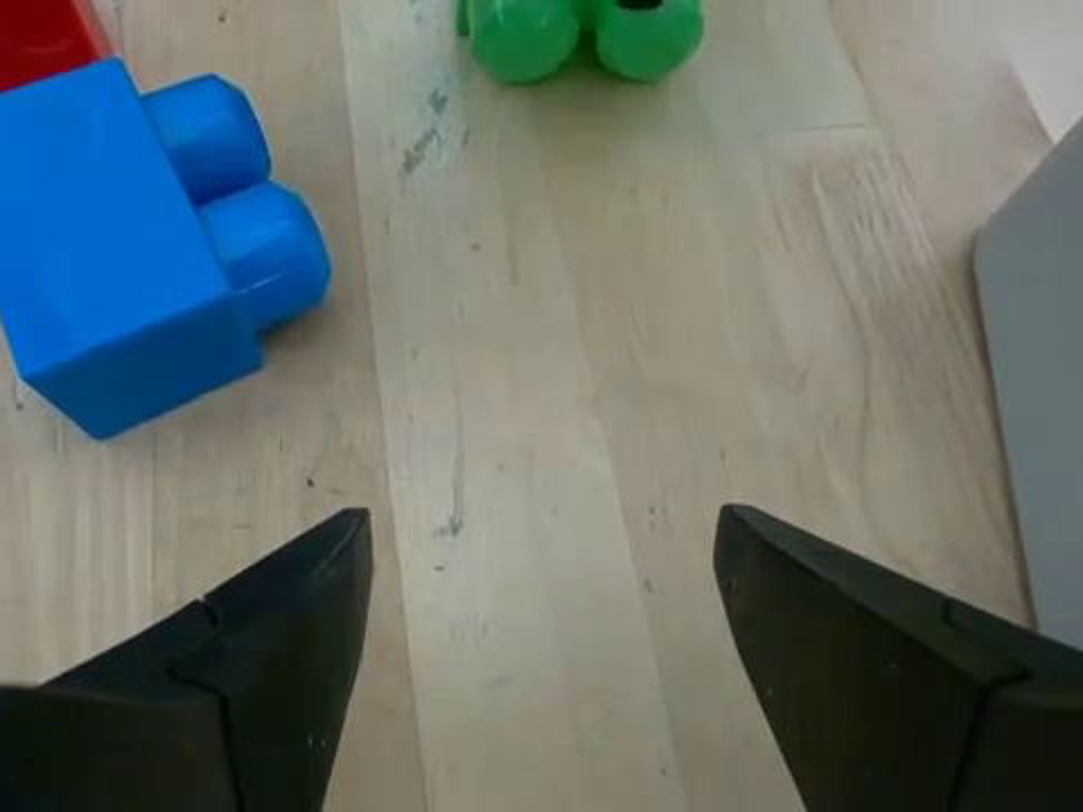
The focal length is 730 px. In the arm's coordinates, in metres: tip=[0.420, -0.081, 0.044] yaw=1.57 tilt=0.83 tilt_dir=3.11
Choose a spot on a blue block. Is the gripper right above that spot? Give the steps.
Blue block: pixel (131, 237)
Going straight down, the gripper lands at: (514, 593)
Gap right in the picture ~ -0.073 m
Gap up in the picture ~ 0.055 m
Picture right, in the arm's axes = (cos(yaw), sin(yaw)) = (cos(1.57), sin(1.57)) = (0.001, 1.000)
Picture up, in the arm's axes = (-sin(yaw), cos(yaw)) = (-1.000, 0.001)
Move = gap right * picture right + gap up * picture up = -0.073 * (0.001, 1.000) + 0.055 * (-1.000, 0.001) = (-0.055, -0.073) m
Target = tip + move = (0.420, -0.081) + (-0.055, -0.073) = (0.365, -0.154) m
Length of the move = sqrt((-0.055)**2 + (-0.073)**2) = 0.091 m
Lined up (within 0.02 m)? 0.091 >= 0.02, so no
